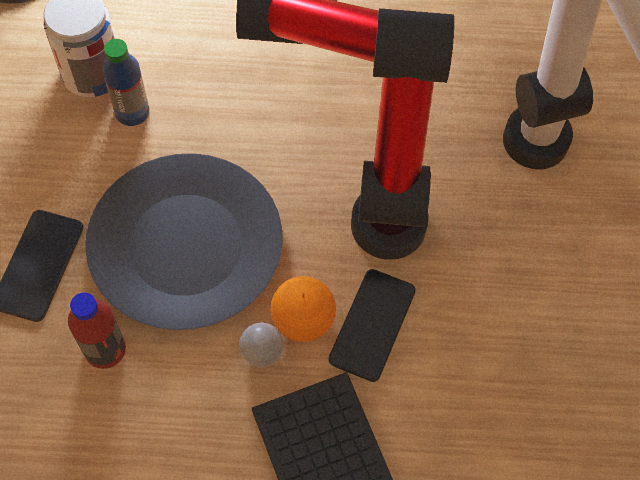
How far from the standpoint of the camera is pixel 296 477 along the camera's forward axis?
1.255 meters

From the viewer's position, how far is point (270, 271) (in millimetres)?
1366

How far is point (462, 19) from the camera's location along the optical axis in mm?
1582

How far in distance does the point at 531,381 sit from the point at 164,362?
473 millimetres

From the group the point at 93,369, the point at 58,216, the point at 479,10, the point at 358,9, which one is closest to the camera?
the point at 358,9

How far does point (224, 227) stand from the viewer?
1.413 metres

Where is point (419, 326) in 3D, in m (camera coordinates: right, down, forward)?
(0.131, 0.114, 1.359)

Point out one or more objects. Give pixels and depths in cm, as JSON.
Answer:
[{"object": "jar", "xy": [79, 43], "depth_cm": 139.2}, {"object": "phone", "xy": [38, 265], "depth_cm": 137.8}]

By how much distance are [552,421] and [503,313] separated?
155mm

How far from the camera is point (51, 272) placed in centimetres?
137.4

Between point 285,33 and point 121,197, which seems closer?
point 285,33

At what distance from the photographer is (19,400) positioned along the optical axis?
1305 mm

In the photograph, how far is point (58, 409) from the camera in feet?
4.267

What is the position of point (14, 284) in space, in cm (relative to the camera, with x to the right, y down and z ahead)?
(-40.4, 5.9, 136.5)

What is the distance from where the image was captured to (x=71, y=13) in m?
1.394

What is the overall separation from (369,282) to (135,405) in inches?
13.53

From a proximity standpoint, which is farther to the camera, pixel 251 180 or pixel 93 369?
pixel 251 180

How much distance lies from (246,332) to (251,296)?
66 mm
